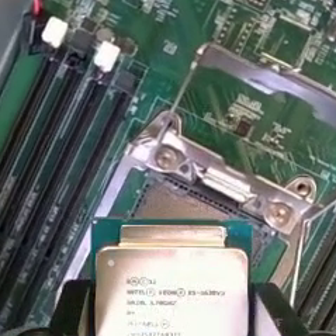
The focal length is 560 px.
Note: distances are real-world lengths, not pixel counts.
The estimated distance from the point at <243, 245> to the point at <37, 97> is 4.0 inches.
Subtracting the depth of the cpu at <173, 311> from that of the point at <322, 29> gives 2.5 inches.
Measured from the camera, the socket at <221, 186> is 8.1 inches away.
By my estimate, the point at <263, 83> is 6.1 inches from the camera.
Looking through the camera, the point at <297, 2> is about 8.1 inches away.
When the point at <243, 245> and the point at <37, 97> are compared by camera distance, the farther is the point at <37, 97>.
The point at <50, 139> lies at roughly 8.2 inches from the camera.
Looking through the camera, the point at <134, 90> is about 8.3 inches away.
